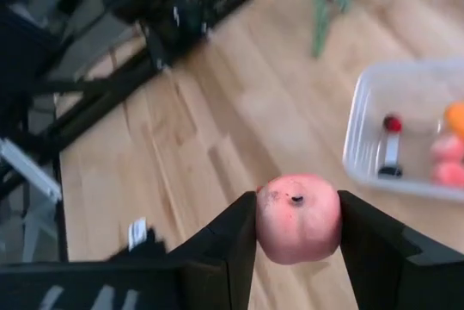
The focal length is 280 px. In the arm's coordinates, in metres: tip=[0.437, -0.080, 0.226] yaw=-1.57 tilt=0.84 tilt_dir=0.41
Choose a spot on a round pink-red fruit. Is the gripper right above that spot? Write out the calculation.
Round pink-red fruit: pixel (299, 214)
Spot straight below the gripper: (300, 203)
Offset right in the picture ≈ 0.005 m
Offset up in the picture ≈ -0.008 m
Picture right, in the arm's axes = (cos(yaw), sin(yaw)) = (cos(-1.57), sin(-1.57)) = (0.001, -1.000)
Picture up, in the arm's axes = (-sin(yaw), cos(yaw)) = (1.000, 0.001)
Move = offset right * picture right + offset up * picture up = 0.005 * (0.001, -1.000) + (-0.008) * (1.000, 0.001) = (-0.008, -0.005) m
Target = tip + move = (0.437, -0.080) + (-0.008, -0.005) = (0.429, -0.085) m
Distance to move = sqrt((-0.008)^2 + (-0.005)^2) = 0.009 m
Lined up (within 0.02 m)? 0.009 < 0.02, so yes
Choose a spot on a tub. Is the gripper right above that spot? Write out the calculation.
Tub: pixel (440, 129)
Spot straight below the gripper: (300, 203)
Offset right in the picture ≈ 0.091 m
Offset up in the picture ≈ 0.124 m
Picture right, in the arm's axes = (cos(yaw), sin(yaw)) = (cos(-1.57), sin(-1.57)) = (0.001, -1.000)
Picture up, in the arm's axes = (-sin(yaw), cos(yaw)) = (1.000, 0.001)
Move = offset right * picture right + offset up * picture up = 0.091 * (0.001, -1.000) + 0.124 * (1.000, 0.001) = (0.124, -0.091) m
Target = tip + move = (0.437, -0.080) + (0.124, -0.091) = (0.561, -0.171) m
Distance to move = sqrt(0.124^2 + (-0.091)^2) = 0.154 m
Lined up (within 0.02 m)? 0.154 >= 0.02, so no
